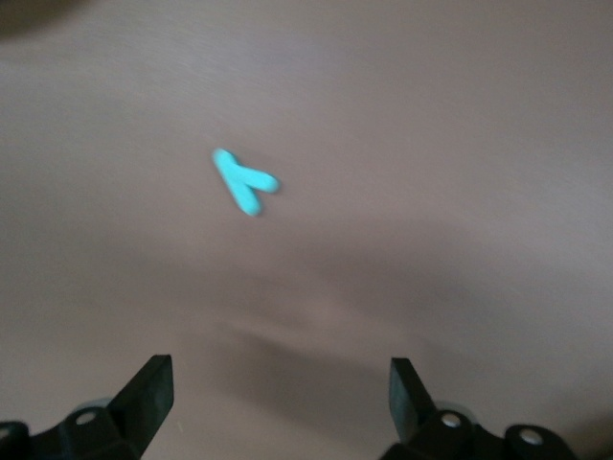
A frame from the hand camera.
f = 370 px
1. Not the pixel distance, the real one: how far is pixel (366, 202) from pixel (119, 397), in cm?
Approximately 14.0 cm.
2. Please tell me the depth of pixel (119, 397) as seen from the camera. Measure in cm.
11.7 cm, roughly.
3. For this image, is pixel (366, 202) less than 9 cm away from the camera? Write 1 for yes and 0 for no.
0
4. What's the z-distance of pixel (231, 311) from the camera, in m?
It's roughly 0.212 m from the lens.
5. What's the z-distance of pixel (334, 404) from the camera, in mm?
Depth: 219 mm.
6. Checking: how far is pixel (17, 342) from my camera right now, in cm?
The depth is 22.0 cm.
